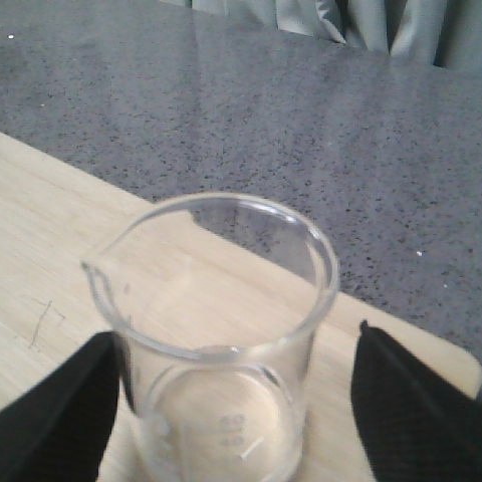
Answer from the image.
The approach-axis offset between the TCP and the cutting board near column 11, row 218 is 10 cm.
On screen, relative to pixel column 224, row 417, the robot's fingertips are higher.
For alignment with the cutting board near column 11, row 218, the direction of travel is left.
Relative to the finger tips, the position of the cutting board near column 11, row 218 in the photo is higher.
